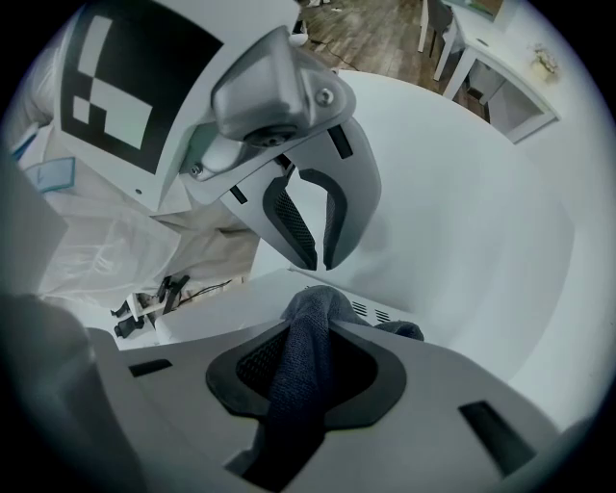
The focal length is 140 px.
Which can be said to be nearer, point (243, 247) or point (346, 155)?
point (346, 155)

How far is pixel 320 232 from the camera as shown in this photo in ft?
0.94

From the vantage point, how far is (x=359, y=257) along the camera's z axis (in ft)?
0.90

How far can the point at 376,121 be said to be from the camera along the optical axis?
22.2 centimetres

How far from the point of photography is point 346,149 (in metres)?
0.07

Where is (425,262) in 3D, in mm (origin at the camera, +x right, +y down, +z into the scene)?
(225, 25, 236)

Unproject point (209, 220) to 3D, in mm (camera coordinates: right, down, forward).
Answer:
(-308, -87, 394)

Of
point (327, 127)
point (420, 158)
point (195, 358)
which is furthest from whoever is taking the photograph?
point (420, 158)

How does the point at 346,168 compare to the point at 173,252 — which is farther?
the point at 173,252

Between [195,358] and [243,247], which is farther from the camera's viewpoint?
[243,247]

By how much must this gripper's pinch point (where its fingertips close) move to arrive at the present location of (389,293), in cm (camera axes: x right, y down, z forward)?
(16.8, 3.5, 15.7)

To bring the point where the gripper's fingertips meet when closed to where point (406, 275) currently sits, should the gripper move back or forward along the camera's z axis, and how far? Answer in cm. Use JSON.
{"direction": "forward", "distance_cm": 14.4}

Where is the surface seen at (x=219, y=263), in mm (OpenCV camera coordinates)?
(-353, 56, 523)

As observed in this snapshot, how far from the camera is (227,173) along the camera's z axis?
0.08 meters

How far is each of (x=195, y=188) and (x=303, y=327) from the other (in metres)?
0.12

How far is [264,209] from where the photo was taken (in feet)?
0.34

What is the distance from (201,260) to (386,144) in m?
0.61

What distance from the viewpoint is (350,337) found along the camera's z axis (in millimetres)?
61

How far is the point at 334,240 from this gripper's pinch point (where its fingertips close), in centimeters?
6.8

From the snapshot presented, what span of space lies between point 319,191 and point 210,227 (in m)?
0.37

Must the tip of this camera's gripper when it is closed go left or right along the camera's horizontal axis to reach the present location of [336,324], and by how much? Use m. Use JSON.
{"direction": "right", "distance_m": 0.023}

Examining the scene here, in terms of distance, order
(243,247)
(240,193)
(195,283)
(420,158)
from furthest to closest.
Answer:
1. (243,247)
2. (195,283)
3. (420,158)
4. (240,193)

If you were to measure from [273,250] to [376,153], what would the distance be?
0.30 meters

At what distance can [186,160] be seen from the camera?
0.07 meters

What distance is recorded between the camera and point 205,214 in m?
0.37

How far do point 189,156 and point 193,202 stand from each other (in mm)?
336

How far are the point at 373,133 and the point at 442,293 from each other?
35.0 centimetres
